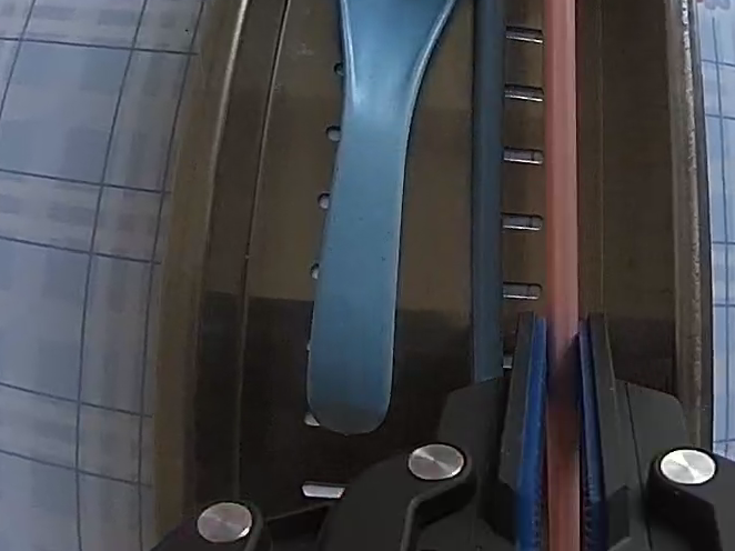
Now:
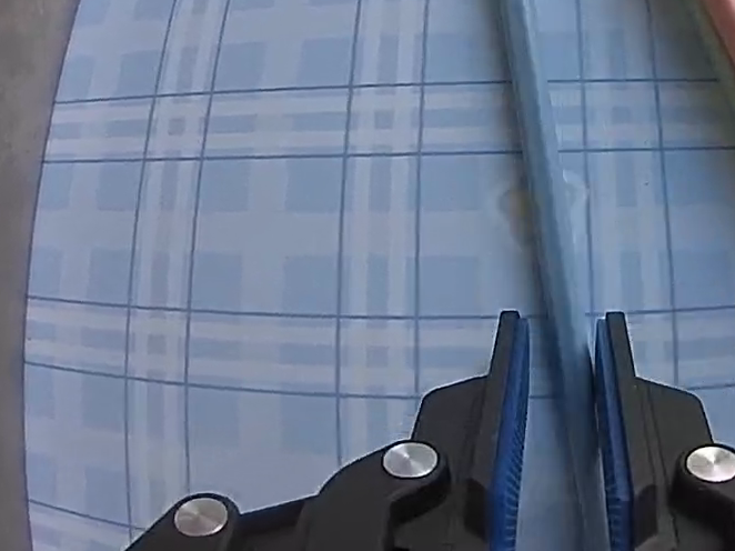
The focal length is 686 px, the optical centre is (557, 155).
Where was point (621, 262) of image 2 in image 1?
out of view
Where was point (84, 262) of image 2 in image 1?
hidden
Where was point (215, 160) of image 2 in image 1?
out of view
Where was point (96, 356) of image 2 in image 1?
hidden
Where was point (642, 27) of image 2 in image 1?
out of view
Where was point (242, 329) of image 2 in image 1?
out of view
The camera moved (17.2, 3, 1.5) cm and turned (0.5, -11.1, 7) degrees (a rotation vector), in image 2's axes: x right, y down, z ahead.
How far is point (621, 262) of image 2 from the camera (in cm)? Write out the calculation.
In image 1: out of view, so can't triangulate
Estimated depth: about 13.7 cm
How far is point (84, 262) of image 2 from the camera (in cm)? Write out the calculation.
In image 1: hidden, so can't triangulate
Estimated depth: about 13.1 cm
